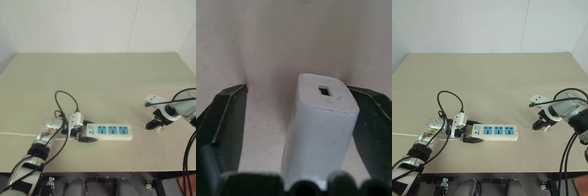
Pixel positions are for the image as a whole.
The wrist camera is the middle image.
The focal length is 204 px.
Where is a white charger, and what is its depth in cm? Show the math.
Pixel: (322, 124)
Edges: (290, 129), (349, 141)
Size in the image = √((349 - 290)² + (141 - 129)²) = 60 px
Physical size ≈ 2.3 cm
Distance = focal length · physical size / size in the image = 204 · 2.3 / 60 = 7.8 cm
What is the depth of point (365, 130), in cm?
8.2
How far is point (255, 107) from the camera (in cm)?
11.4
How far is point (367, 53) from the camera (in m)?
0.100
